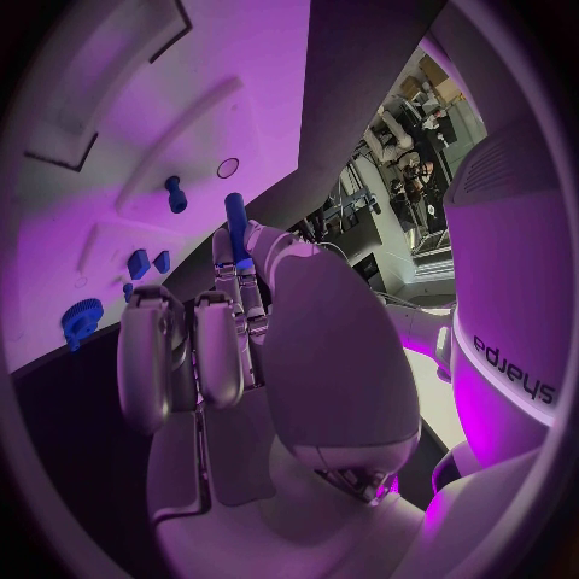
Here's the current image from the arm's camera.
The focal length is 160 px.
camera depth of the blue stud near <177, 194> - 92 mm
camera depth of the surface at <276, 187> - 244 mm
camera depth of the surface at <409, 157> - 1579 mm
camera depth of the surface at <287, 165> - 194 mm
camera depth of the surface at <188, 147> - 79 mm
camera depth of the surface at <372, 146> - 1720 mm
